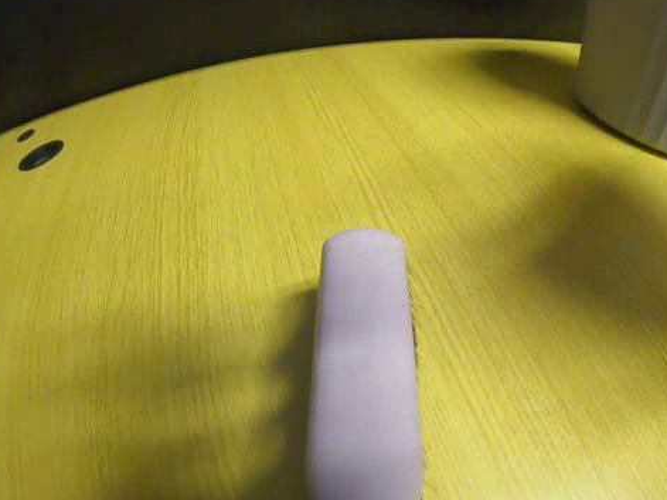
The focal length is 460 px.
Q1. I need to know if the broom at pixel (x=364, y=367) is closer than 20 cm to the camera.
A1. Yes

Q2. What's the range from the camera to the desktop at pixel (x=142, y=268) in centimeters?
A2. About 25.1 cm

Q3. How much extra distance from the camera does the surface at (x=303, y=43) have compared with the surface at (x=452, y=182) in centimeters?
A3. About 18.0 cm

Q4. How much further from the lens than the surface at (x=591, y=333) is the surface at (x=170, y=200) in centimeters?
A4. About 9.9 cm

